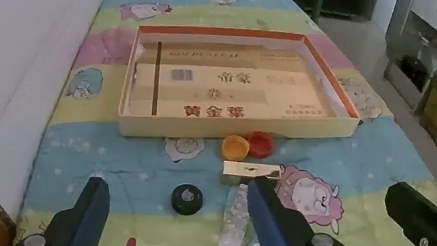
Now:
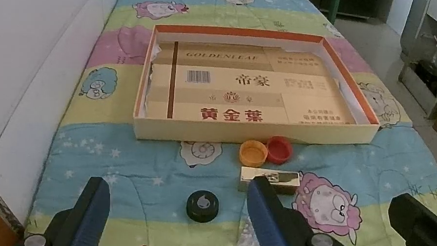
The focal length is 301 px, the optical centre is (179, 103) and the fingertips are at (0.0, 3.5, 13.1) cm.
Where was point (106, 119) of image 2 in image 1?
[92, 117]
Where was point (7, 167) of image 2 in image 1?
out of view
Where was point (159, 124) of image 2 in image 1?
[144, 122]
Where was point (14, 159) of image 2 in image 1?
[5, 158]
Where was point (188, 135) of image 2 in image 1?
[172, 132]
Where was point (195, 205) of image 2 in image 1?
[180, 198]
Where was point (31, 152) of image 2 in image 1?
[21, 151]
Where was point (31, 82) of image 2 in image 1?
[19, 84]
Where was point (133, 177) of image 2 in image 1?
[119, 173]
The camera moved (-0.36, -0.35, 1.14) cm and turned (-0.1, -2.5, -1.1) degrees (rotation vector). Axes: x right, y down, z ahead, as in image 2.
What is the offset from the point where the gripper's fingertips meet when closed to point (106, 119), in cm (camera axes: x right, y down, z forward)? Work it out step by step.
In image 1: (92, 117)
Lens distortion: small
Without the rotation = (92, 117) rotated by (0.1, 2.5, 1.1) degrees = (106, 115)
Disparity in y = 115 - 119 = -4 px, too small to triangulate
Depth by eye ≈ 35.8 cm
Right of the camera ≈ -8.9 cm
Down from the camera ≈ 1.9 cm
Offset = (right, down, depth) - fingertips = (-8.9, 1.9, 35.8) - (0.0, 3.5, 13.1) = (-8.9, -1.6, 22.7) cm
Between the fingers? no
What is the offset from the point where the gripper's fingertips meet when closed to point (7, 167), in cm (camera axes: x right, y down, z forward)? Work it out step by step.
In image 1: out of view, so can't triangulate
Depth by eye ≈ 23.1 cm
Right of the camera ≈ -15.3 cm
Down from the camera ≈ 5.6 cm
Offset = (right, down, depth) - fingertips = (-15.3, 5.6, 23.1) - (0.0, 3.5, 13.1) = (-15.3, 2.1, 10.0) cm
Between the fingers? no
